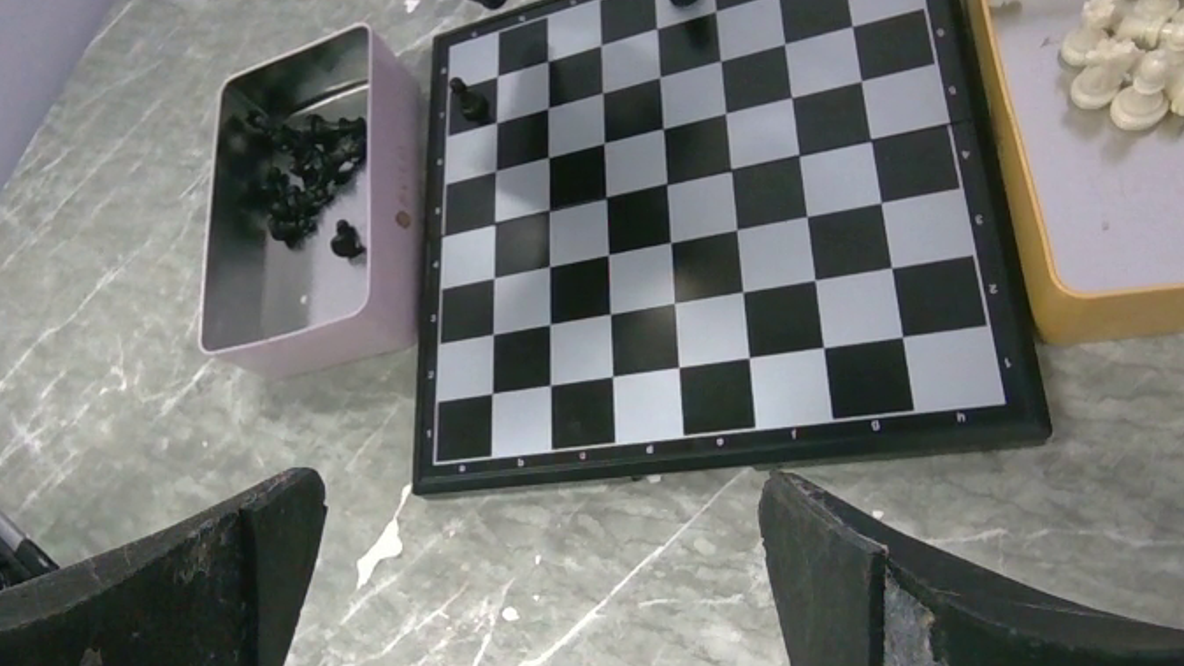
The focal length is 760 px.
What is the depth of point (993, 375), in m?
0.298
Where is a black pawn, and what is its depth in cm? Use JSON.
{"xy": [475, 104], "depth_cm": 43.1}
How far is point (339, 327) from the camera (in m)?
0.396
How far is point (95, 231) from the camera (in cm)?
57.0
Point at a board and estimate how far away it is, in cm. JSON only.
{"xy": [722, 294], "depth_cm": 34.9}
